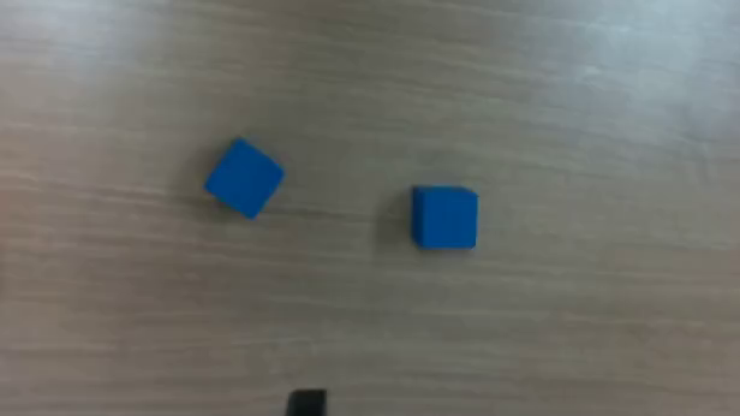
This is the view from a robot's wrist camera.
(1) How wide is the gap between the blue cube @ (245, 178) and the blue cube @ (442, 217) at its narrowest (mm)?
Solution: 63
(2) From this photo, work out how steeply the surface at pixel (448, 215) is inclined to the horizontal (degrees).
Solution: 4
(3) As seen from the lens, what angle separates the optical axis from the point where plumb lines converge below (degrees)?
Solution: 13
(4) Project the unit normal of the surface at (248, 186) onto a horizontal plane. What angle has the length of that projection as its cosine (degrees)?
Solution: 89
